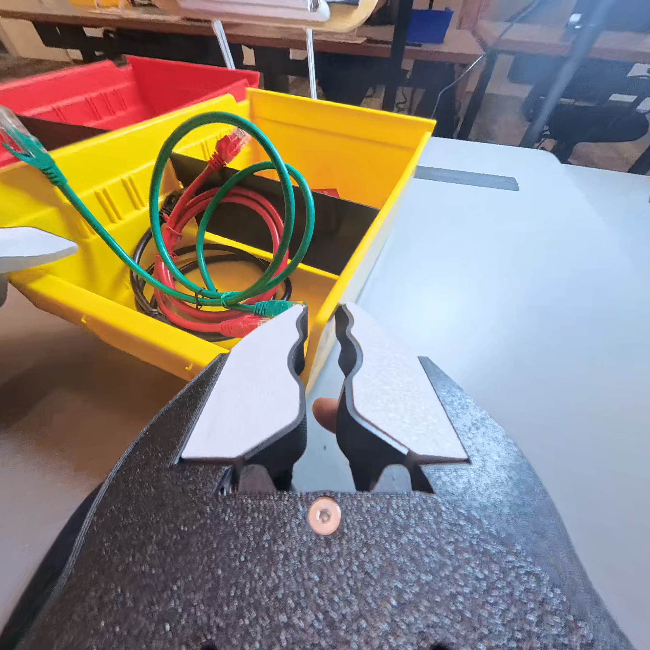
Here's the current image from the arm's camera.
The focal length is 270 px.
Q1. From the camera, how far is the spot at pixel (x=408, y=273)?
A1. 283 millimetres

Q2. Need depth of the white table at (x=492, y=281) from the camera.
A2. 280 millimetres

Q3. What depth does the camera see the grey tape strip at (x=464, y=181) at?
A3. 414 millimetres

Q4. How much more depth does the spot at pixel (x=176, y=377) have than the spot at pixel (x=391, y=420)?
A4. 132 millimetres

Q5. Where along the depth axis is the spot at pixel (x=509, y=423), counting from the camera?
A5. 191 millimetres

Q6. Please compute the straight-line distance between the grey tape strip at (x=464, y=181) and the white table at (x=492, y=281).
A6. 223 millimetres

